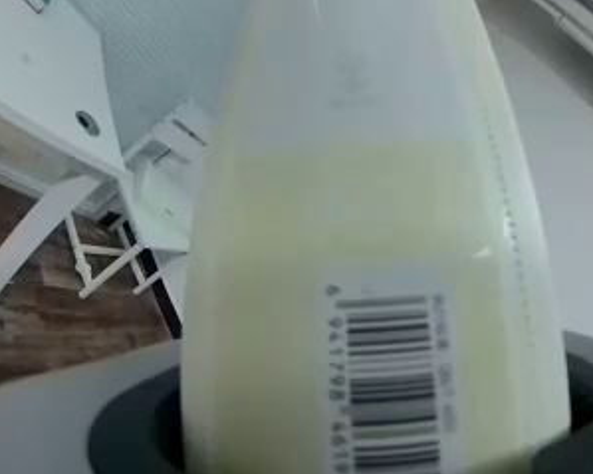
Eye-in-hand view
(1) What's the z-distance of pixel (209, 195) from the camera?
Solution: Looks like 0.081m.
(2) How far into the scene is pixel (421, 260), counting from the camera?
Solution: Somewhere near 0.060m.
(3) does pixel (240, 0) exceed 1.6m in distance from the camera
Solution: No.
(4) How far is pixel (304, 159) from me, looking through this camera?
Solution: I'd estimate 0.073m.
